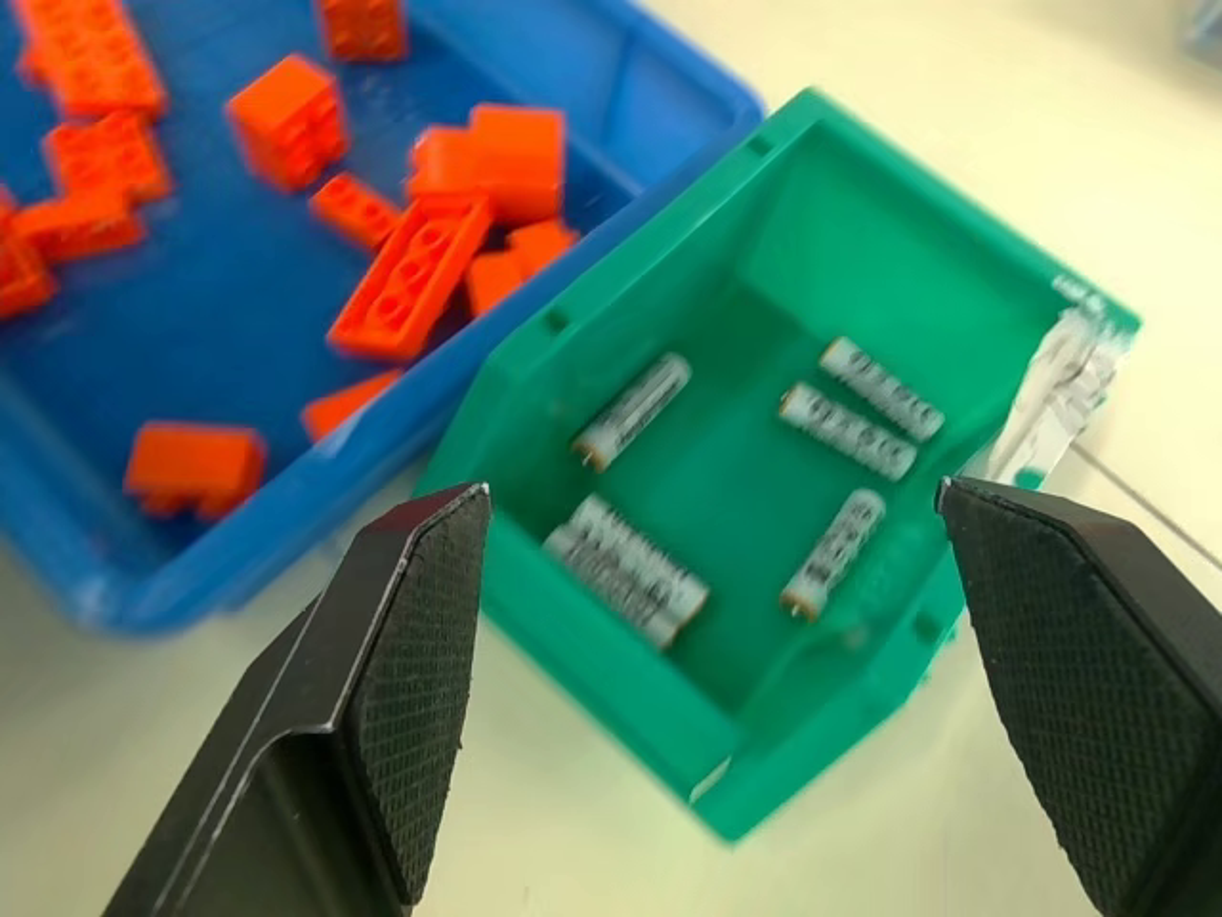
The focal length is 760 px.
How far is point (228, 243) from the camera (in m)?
0.263
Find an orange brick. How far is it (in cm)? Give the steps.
Location: (346, 205)
Edges: (339, 232), (369, 190)
Apparent size = √((369 - 339)² + (232 - 190)²) = 52 px
Actual size ≈ 1.9 cm
Depth = focal length × actual size / apparent size = 760 × 1.9 / 52 = 27.8 cm
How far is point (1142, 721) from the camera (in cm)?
6.2
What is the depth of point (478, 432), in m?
0.188
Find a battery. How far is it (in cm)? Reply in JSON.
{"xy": [613, 430], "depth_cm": 25.2}
